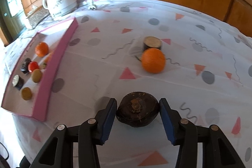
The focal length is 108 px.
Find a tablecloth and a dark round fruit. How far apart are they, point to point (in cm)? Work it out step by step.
Tablecloth: at (192, 33), depth ≈ 25.4 cm
Dark round fruit: at (137, 111), depth ≈ 10.4 cm
Difference in the image plane ≈ 21.0 cm
Depth difference = 25.4 - 10.4 = 15.0 cm
Total distance = sqrt(difference in the image plane^2 + depth difference^2) = sqrt(21.0^2 + 15.0^2) = 25.8 cm
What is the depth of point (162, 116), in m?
0.100
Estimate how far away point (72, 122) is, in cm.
12.1
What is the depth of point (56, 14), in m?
0.338
